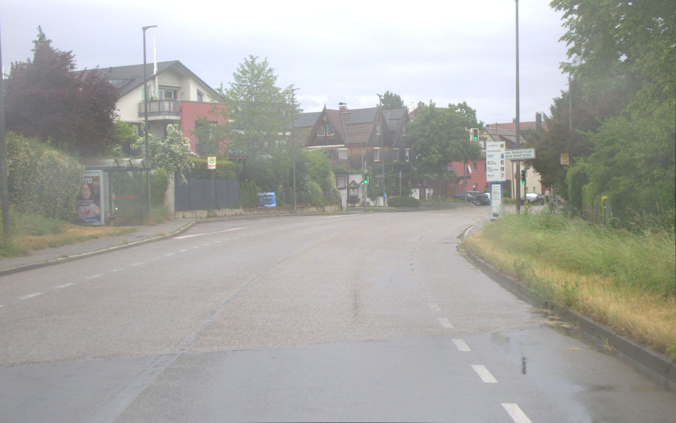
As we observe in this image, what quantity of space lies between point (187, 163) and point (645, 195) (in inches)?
1153

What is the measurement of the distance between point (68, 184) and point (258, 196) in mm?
33798

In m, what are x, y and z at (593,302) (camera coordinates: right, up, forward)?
(3.00, -1.10, 14.04)

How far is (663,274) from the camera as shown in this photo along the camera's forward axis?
569 inches

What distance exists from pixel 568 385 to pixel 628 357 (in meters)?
1.84

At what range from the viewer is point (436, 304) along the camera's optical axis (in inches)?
662

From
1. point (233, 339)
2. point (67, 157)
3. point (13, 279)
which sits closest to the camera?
point (233, 339)

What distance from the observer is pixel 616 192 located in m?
42.7

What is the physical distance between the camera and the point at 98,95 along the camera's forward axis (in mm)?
46643

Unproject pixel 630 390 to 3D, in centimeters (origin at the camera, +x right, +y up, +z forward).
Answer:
(238, -146, 974)

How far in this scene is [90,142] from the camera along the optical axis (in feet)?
154

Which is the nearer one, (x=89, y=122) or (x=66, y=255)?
(x=66, y=255)

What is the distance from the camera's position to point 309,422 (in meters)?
8.23

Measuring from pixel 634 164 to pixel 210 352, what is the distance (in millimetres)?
25753

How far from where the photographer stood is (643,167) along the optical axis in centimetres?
3534

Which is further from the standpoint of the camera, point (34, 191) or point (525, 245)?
point (34, 191)

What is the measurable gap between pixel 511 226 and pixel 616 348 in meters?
19.3

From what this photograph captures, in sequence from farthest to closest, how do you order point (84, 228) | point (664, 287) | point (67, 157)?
point (67, 157) → point (84, 228) → point (664, 287)

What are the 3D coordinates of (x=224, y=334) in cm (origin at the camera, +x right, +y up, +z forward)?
(-120, -136, 1296)

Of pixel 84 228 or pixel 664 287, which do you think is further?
pixel 84 228

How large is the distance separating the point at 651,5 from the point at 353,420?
1881cm

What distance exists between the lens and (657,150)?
101 ft

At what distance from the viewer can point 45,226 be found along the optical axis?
32220 mm
